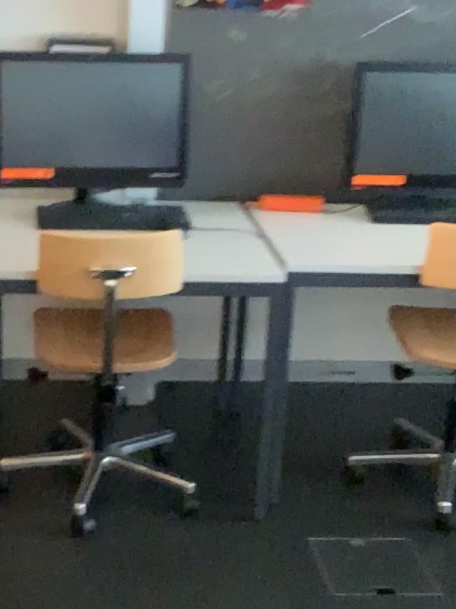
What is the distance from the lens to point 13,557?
2.96 metres

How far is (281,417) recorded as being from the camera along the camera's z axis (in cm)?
385

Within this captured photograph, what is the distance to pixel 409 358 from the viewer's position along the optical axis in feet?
11.1

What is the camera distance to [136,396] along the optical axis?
13.0 ft

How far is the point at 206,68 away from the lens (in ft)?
11.9

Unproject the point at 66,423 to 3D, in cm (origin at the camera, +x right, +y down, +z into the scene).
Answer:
(-50, 37, 352)

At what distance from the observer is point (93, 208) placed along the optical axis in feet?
10.0

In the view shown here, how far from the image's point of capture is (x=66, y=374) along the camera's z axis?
3.20m

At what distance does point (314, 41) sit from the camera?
365 centimetres

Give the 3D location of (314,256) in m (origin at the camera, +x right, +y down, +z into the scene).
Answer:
(0.24, -0.13, 3.22)

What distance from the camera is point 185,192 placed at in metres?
3.70
